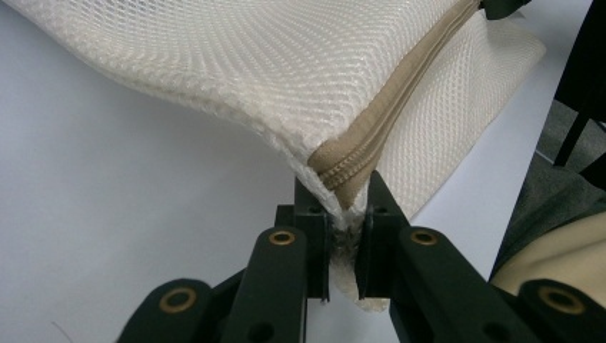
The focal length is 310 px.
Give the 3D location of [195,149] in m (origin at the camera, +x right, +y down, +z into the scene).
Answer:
(-0.050, -0.010, 0.142)

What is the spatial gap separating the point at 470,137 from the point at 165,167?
173 millimetres

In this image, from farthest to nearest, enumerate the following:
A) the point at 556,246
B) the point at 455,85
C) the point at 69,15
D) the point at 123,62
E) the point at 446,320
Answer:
the point at 556,246 → the point at 455,85 → the point at 69,15 → the point at 123,62 → the point at 446,320

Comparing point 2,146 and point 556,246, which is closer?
point 2,146

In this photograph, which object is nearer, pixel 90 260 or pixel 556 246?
pixel 90 260

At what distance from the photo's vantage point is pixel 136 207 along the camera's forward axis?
0.402ft

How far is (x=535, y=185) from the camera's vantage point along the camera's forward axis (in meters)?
0.228

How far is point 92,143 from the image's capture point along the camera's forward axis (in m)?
0.131

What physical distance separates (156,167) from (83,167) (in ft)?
0.090

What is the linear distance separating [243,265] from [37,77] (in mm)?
127

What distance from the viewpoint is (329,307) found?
12.4 centimetres

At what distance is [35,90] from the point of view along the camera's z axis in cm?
13.7

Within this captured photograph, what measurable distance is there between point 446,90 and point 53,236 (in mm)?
200

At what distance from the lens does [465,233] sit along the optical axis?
0.160 meters

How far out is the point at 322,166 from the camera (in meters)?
0.082

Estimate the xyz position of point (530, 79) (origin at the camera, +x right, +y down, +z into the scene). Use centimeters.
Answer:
(18.7, -7.6, 25.2)

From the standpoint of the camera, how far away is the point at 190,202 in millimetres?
130
